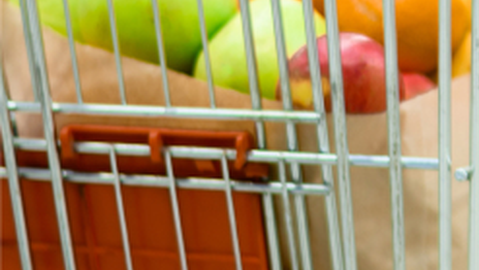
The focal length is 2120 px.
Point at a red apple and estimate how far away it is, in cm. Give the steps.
Pixel: (353, 74)
Opposite edges: (289, 76), (383, 74)
Span in pixels = sqrt((383 - 289)^2 + (76 - 74)^2) = 94 px
Actual span ≈ 5.0 cm
Depth = focal length * actual span / span in pixels = 2120 * 5.0 / 94 = 112.8 cm
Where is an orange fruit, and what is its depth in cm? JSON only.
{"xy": [406, 8], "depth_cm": 119.4}
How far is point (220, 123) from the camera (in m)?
1.136
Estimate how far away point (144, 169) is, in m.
1.160
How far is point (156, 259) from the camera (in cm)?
116.8
